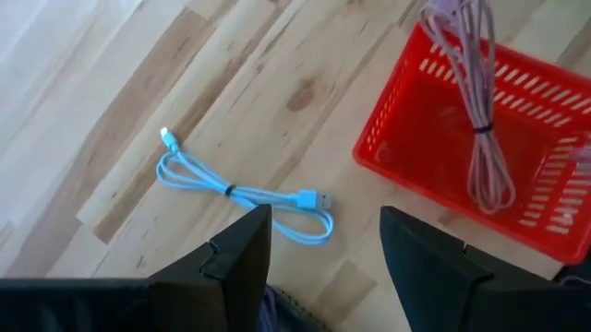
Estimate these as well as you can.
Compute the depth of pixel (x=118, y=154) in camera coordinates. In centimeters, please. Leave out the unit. 28.7
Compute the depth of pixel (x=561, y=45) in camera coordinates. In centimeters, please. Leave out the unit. 25.2
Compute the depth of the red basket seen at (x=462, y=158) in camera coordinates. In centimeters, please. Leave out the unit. 25.2
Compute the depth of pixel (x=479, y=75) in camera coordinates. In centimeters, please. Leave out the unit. 19.3
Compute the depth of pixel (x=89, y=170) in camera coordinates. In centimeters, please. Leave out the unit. 28.9
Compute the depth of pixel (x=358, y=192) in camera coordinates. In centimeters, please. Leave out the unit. 26.0
